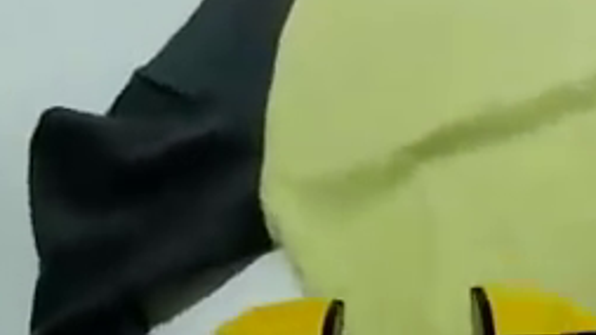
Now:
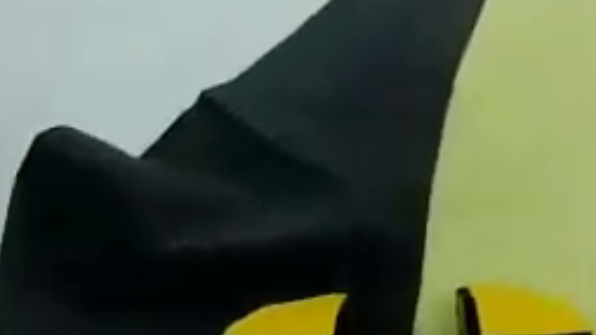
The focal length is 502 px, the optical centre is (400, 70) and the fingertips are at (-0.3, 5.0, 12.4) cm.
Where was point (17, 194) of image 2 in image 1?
[36, 154]
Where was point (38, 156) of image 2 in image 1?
[48, 126]
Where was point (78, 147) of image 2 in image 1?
[72, 115]
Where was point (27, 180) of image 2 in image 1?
[42, 142]
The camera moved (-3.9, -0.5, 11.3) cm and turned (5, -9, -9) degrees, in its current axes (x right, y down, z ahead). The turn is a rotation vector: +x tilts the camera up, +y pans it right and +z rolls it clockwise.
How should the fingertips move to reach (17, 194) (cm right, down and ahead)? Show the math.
In image 1: (36, 154)
Lens distortion: too large to triangulate
Estimated depth: about 13.0 cm
Right of the camera: about -13.0 cm
Down from the camera: about 4.2 cm
From the fingertips = (right, down, depth) - fingertips = (-13.0, 4.2, 13.0) - (-0.3, 5.0, 12.4) = (-12.7, -0.8, 0.6) cm
Between the fingers? no
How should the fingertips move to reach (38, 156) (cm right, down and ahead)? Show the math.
In image 1: (48, 126)
Lens distortion: too large to triangulate
Estimated depth: about 13.0 cm
Right of the camera: about -11.7 cm
Down from the camera: about 2.8 cm
From the fingertips = (right, down, depth) - fingertips = (-11.7, 2.8, 13.0) - (-0.3, 5.0, 12.4) = (-11.4, -2.2, 0.6) cm
Between the fingers? no
